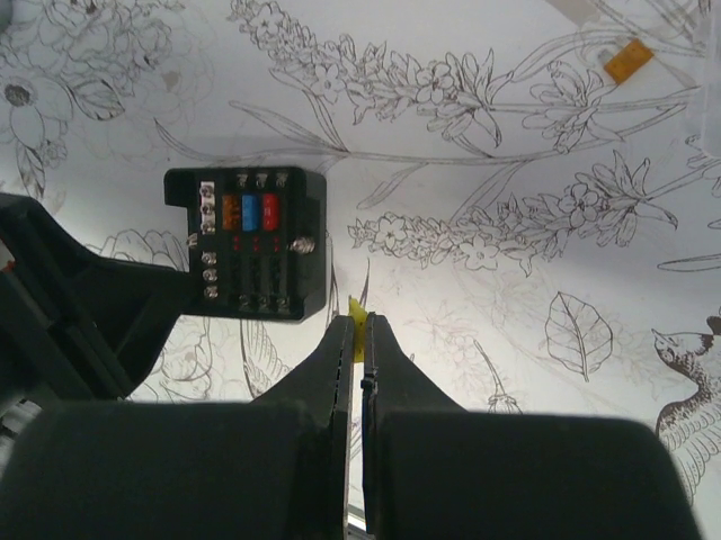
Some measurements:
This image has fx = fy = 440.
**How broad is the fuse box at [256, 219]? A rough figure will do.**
80mm

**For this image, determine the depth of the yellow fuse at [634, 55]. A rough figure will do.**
213mm

